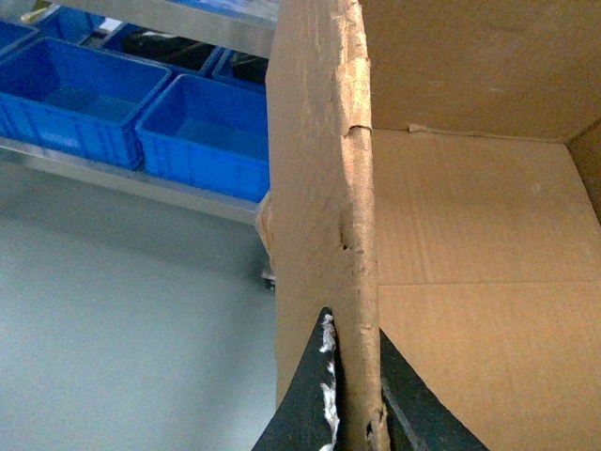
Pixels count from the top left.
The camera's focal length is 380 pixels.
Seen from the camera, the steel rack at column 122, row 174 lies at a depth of 106 centimeters.
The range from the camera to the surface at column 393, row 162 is 33 centimeters.
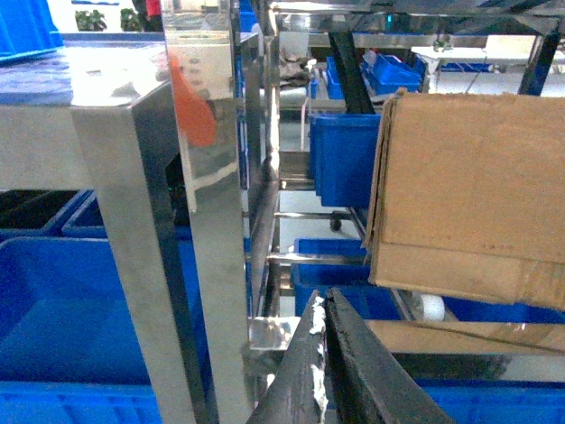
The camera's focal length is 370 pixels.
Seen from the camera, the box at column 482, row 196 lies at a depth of 33 centimeters.
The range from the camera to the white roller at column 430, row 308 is 37 centimeters.
